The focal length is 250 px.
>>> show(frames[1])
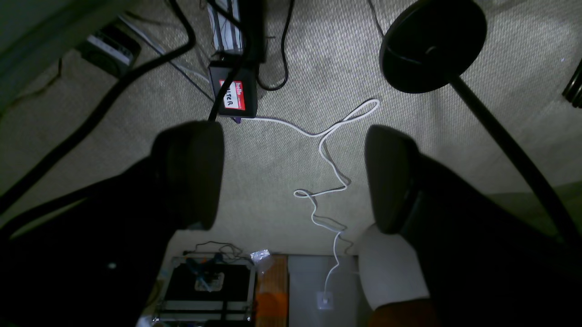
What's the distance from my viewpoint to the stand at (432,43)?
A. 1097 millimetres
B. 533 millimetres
B. 533 millimetres
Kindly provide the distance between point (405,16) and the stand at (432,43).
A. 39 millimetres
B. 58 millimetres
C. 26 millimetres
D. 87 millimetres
D. 87 millimetres
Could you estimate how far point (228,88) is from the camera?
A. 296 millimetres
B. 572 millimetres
B. 572 millimetres
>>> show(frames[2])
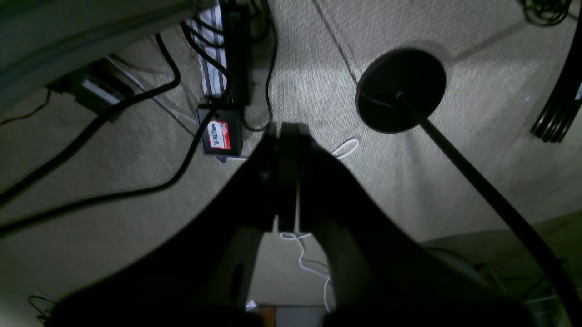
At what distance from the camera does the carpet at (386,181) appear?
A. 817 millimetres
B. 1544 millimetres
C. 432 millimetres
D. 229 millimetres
A. 817 millimetres
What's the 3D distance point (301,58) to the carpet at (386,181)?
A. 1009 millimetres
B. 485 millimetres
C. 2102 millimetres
B. 485 millimetres
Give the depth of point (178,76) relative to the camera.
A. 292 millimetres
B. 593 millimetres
B. 593 millimetres
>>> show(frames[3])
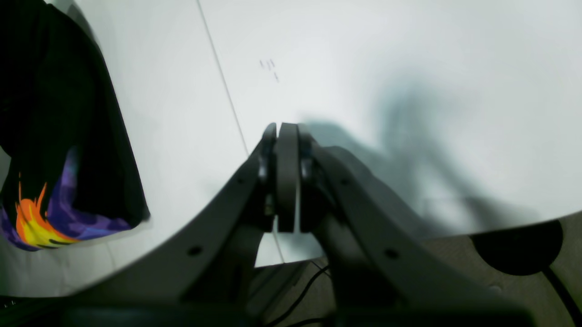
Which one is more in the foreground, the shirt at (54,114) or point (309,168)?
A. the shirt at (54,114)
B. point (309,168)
B. point (309,168)
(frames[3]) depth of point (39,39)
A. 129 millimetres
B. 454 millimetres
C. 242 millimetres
C. 242 millimetres
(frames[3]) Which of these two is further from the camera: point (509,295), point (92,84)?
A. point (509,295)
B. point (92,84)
A. point (509,295)
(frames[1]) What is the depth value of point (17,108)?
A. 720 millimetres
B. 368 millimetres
A. 720 millimetres
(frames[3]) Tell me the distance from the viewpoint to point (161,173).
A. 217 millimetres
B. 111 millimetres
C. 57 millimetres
A. 217 millimetres
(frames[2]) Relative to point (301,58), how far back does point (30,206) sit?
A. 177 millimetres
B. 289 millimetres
B. 289 millimetres
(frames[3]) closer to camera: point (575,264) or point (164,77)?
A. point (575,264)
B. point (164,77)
B. point (164,77)
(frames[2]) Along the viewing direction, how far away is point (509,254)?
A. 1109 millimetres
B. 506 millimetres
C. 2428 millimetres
A. 1109 millimetres
